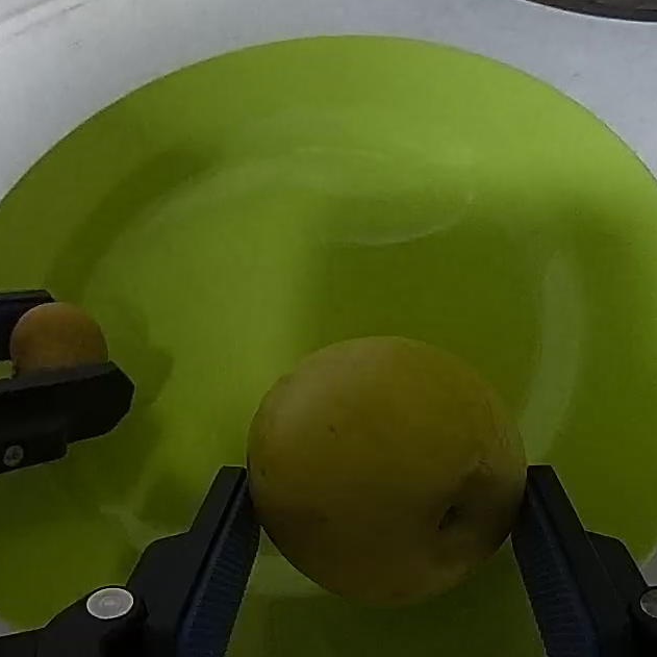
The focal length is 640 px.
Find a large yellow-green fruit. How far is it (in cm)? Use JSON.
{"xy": [384, 457], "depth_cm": 9.4}
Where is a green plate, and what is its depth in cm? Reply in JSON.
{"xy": [269, 204], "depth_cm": 19.9}
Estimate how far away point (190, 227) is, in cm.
19.6
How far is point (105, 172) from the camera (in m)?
0.201
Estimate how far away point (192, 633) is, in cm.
7.4
